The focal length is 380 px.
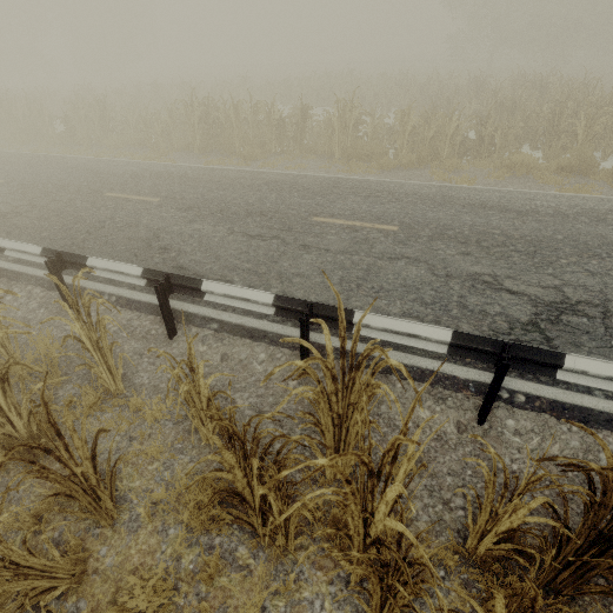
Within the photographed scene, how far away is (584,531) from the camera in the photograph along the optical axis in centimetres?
231

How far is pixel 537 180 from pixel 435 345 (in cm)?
929

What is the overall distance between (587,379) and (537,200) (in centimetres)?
668

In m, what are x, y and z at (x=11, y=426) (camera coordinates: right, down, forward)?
(-2.90, 1.18, 3.44)

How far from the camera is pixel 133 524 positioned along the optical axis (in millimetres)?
3095

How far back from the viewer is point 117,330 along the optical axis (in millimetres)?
5406

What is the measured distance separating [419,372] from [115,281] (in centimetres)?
506

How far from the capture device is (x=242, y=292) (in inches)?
183

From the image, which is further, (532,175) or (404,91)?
(404,91)

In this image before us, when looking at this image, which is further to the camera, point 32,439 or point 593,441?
point 593,441

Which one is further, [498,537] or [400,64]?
[400,64]

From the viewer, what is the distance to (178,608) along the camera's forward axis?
2623 mm

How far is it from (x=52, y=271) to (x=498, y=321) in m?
6.37

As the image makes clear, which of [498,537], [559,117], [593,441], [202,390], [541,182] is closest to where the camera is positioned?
[498,537]

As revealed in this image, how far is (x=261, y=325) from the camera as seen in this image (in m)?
5.25

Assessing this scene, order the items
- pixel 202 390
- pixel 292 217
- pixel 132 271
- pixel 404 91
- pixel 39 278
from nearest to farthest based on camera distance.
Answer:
pixel 202 390 → pixel 132 271 → pixel 39 278 → pixel 292 217 → pixel 404 91

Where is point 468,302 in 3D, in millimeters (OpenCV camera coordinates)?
(2292, -33, 5544)

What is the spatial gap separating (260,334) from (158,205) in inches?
224

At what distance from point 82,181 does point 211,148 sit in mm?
5858

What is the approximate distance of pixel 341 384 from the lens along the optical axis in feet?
9.32

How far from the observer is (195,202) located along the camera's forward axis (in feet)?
30.0

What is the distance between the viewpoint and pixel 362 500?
2.36 meters

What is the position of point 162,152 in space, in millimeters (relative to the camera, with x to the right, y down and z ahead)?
(-5533, -5862, 14501)
